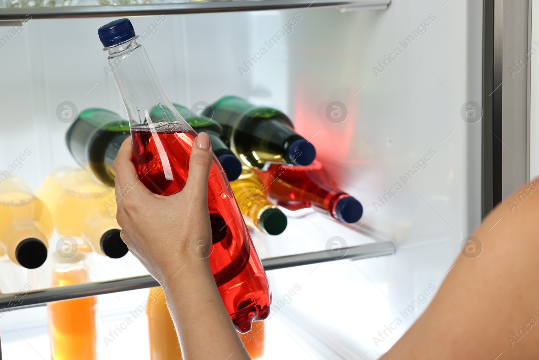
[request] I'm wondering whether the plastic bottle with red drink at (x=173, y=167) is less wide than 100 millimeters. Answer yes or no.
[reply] yes
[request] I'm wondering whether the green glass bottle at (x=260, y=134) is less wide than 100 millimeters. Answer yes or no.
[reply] yes
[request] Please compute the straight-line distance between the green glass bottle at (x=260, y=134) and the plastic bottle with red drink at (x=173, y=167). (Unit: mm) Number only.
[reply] 251
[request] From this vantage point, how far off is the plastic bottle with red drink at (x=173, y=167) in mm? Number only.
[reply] 658
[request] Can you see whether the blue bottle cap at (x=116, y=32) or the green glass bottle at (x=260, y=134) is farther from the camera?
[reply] green glass bottle
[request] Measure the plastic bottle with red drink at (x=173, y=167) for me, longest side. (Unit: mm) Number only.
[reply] 309
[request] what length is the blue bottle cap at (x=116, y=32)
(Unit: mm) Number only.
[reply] 30
